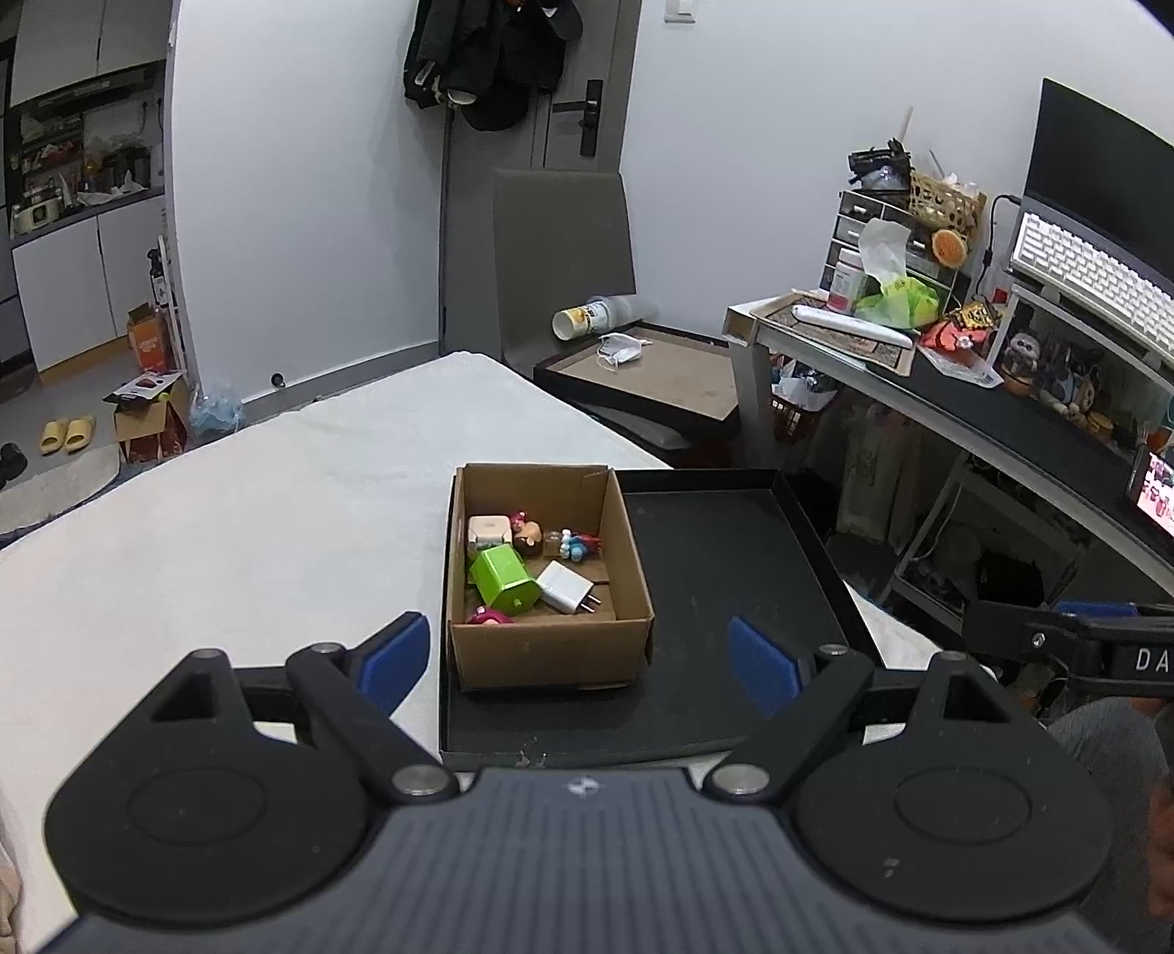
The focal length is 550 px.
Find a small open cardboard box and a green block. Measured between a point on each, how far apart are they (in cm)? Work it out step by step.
Small open cardboard box: pixel (551, 646), depth ≈ 40.0 cm
Green block: pixel (503, 579), depth ≈ 47.8 cm
Gap across the image ≈ 6.1 cm
Depth gap = 47.8 - 40.0 = 7.8 cm
Distance = √(gap across the image² + depth gap²) = √(6.1² + 7.8²) = 9.9 cm
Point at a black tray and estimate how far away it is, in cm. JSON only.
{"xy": [720, 573], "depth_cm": 58.9}
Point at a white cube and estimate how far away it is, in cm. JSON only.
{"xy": [487, 529], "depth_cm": 53.0}
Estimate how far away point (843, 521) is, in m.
0.92
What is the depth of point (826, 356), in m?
0.57
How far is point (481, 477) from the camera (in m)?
0.54
